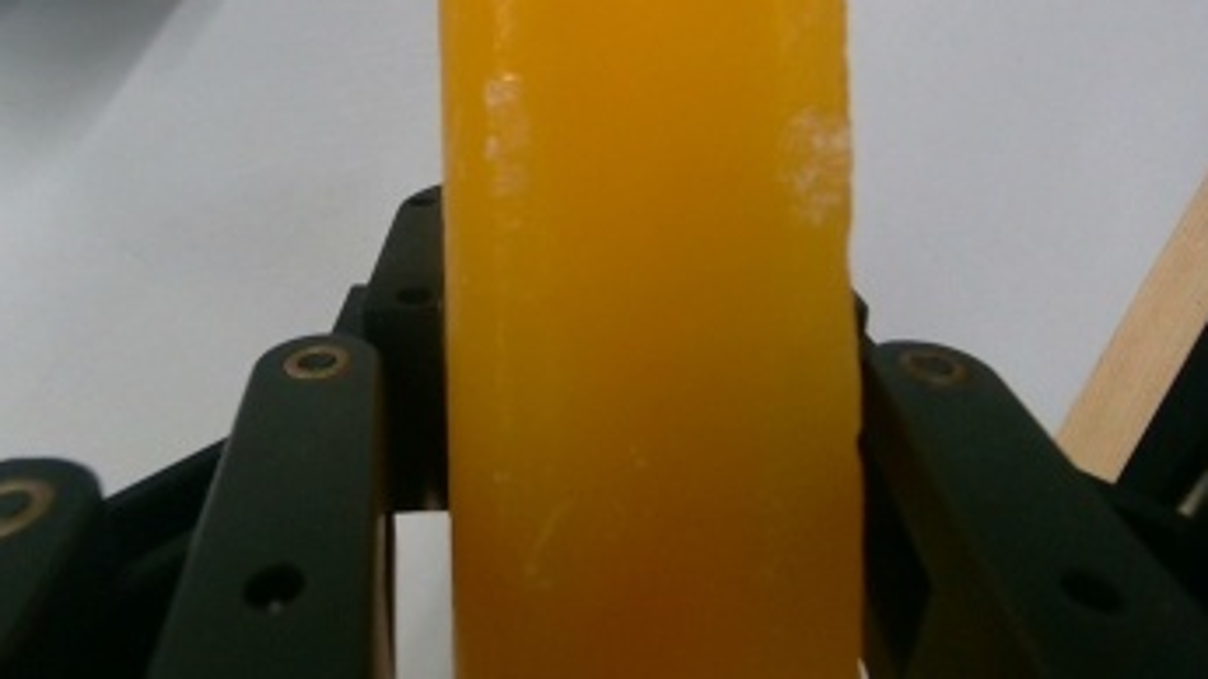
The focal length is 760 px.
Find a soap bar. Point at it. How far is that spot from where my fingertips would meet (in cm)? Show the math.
Where the fingertips would meet: at (566, 233), depth ≈ 10.8 cm
Soap bar: at (653, 327), depth ≈ 6.9 cm
Forward = object depth - fingertip depth = 6.9 - 10.8 = -3.9 cm
Right of the fingertips ≈ 0.6 cm
Down from the fingertips ≈ 1.0 cm
Distance = √(forward² + right² + down²) = √((-3.9)² + 0.6² + 1.0²) = 4.1 cm
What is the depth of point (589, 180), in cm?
6.9
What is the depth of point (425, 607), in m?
0.180
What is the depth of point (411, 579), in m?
0.180
